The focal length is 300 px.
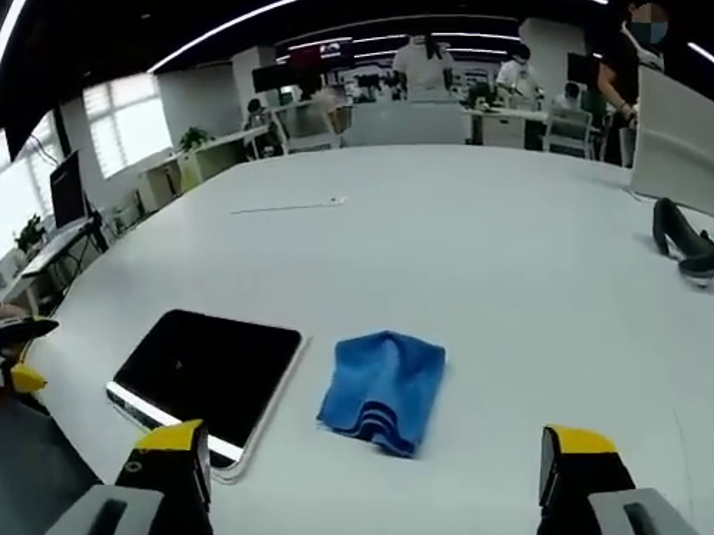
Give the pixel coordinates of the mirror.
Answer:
[208,372]

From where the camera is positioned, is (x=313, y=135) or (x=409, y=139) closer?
(x=409, y=139)

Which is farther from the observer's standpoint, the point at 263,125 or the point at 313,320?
the point at 263,125

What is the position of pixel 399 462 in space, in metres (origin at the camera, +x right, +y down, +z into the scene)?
(0.030, 0.137, 0.179)

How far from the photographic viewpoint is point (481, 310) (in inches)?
11.71

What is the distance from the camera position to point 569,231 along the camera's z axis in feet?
1.377

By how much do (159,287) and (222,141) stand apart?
4.083 metres

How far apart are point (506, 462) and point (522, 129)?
2.820 metres

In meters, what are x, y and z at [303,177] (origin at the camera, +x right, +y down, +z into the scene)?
(-0.154, -0.262, 0.835)

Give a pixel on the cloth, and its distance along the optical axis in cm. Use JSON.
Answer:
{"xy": [383, 387], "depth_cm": 19.7}

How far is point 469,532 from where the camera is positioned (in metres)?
0.126

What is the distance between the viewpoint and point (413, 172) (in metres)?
0.736

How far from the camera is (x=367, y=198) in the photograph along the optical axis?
610 millimetres

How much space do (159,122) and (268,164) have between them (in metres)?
4.882

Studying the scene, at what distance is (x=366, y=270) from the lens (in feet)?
1.265

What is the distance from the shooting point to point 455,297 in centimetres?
32.0

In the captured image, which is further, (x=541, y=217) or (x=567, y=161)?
(x=567, y=161)

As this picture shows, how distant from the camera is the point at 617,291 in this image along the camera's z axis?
0.284m

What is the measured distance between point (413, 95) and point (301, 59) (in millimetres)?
1207
